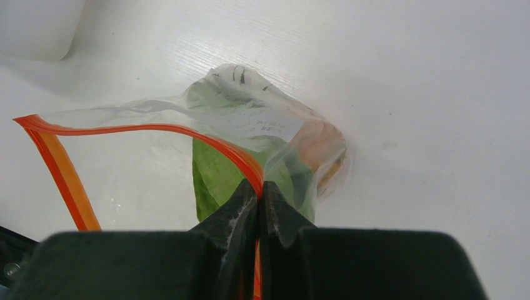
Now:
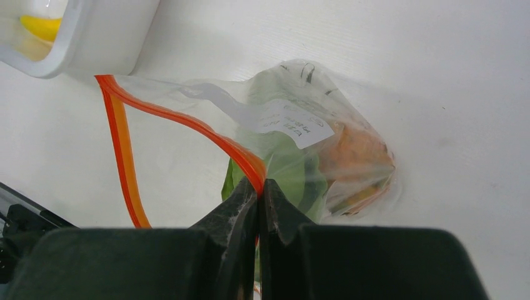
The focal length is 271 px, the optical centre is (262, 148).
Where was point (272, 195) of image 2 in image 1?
on the gripper
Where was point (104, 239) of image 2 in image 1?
on the gripper
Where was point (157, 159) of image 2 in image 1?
[105, 152]
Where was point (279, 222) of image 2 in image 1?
on the gripper
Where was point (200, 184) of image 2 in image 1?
[155, 179]
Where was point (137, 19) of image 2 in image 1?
out of view
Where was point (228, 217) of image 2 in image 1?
on the gripper
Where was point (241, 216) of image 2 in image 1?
on the gripper
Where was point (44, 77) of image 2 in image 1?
out of view
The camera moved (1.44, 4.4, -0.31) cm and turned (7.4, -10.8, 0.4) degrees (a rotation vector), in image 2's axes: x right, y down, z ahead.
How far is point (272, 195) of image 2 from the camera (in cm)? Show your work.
In image 1: it moves with the camera, so can't triangulate
Estimated depth ≈ 11.3 cm
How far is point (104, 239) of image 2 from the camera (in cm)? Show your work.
In image 1: it moves with the camera, so can't triangulate
Estimated depth ≈ 3.3 cm
